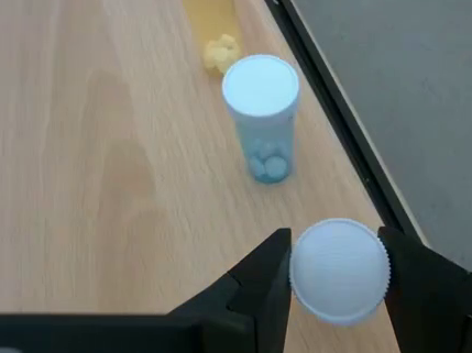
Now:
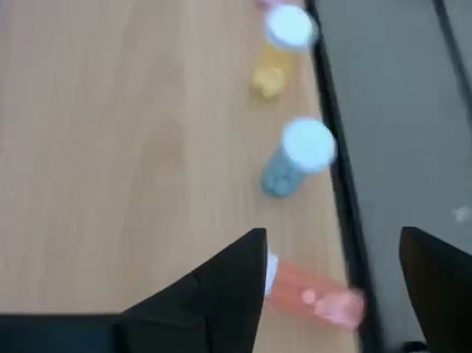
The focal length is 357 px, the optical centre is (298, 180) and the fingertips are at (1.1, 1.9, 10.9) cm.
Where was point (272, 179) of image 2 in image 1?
[259, 162]
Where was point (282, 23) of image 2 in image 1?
out of view
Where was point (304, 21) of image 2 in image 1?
out of view
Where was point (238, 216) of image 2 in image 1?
[230, 225]
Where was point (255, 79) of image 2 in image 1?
[206, 57]
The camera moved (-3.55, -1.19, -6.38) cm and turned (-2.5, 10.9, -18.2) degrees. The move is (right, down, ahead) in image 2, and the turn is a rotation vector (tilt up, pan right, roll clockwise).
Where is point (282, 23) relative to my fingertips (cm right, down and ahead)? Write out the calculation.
In image 1: out of view, so can't triangulate
Estimated depth ~ 19.1 cm
Right of the camera = (x - centre x) * depth / focal length = (282 - 298) * 19.1 / 357 = -0.9 cm
Down from the camera = (y - centre y) * depth / focal length = (23 - 180) * 19.1 / 357 = -8.4 cm
Offset = (right, down, depth) - fingertips = (-0.9, -8.4, 19.1) - (1.1, 1.9, 10.9) = (-2.0, -10.3, 8.2) cm
Would the fingertips close on that exact spot? no
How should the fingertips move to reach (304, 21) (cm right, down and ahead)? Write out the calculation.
In image 1: out of view, so can't triangulate
Estimated depth ~ 19.4 cm
Right of the camera = (x - centre x) * depth / focal length = (304 - 298) * 19.4 / 357 = 0.3 cm
Down from the camera = (y - centre y) * depth / focal length = (21 - 180) * 19.4 / 357 = -8.6 cm
Offset = (right, down, depth) - fingertips = (0.3, -8.6, 19.4) - (1.1, 1.9, 10.9) = (-0.8, -10.5, 8.5) cm
Would the fingertips close on that exact spot? no
